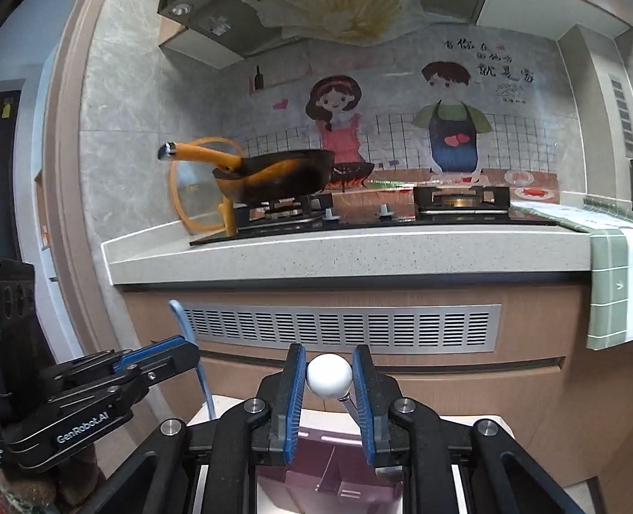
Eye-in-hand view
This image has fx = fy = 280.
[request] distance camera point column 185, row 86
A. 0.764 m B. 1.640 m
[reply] A
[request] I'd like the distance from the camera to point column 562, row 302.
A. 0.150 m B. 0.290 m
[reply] B
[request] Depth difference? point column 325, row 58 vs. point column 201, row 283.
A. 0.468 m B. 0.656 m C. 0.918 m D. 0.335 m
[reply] D
